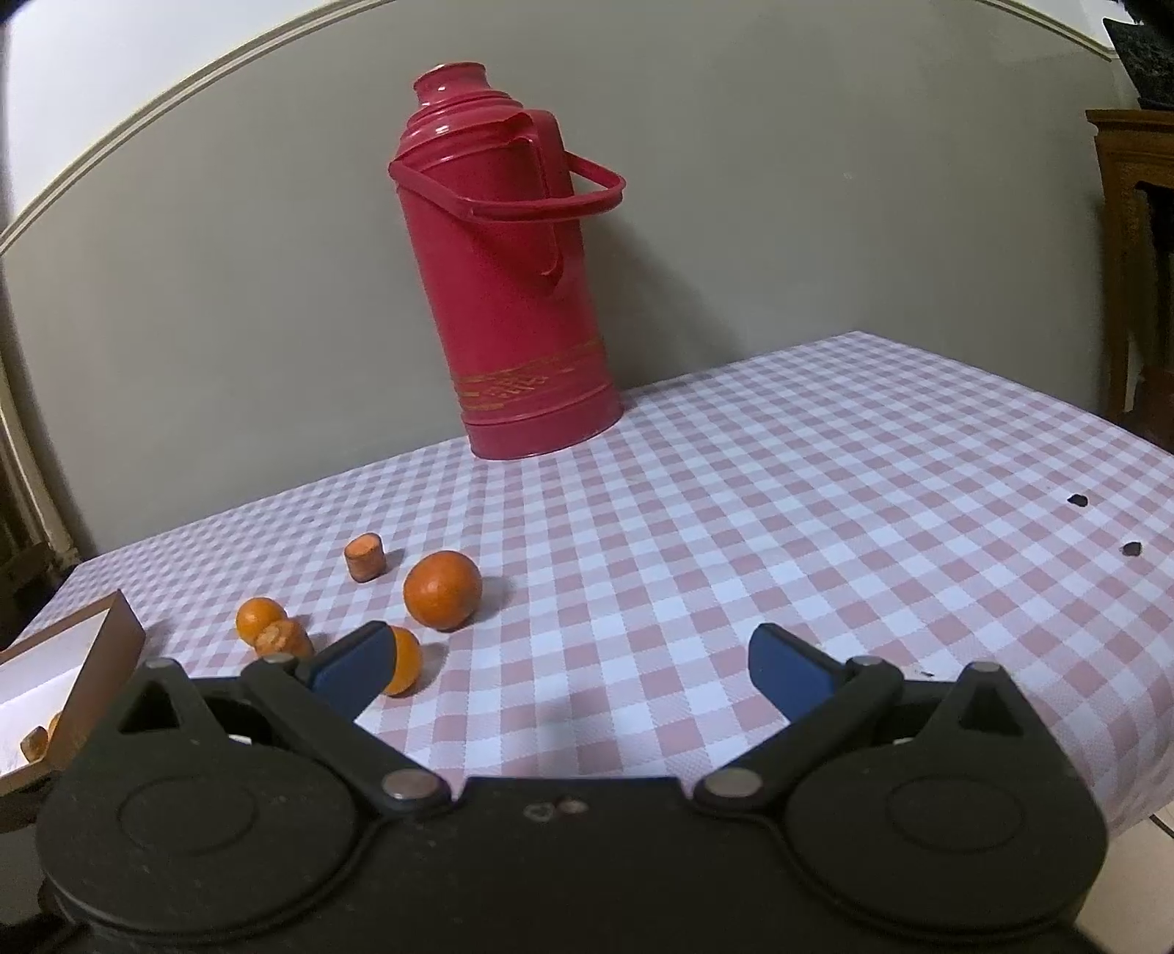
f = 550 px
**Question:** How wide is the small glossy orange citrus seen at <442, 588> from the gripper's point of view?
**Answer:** 3.7 cm

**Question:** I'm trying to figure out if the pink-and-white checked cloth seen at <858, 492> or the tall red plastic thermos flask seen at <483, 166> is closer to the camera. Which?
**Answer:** the pink-and-white checked cloth

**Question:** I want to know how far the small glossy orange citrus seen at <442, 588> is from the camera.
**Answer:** 25.9 cm

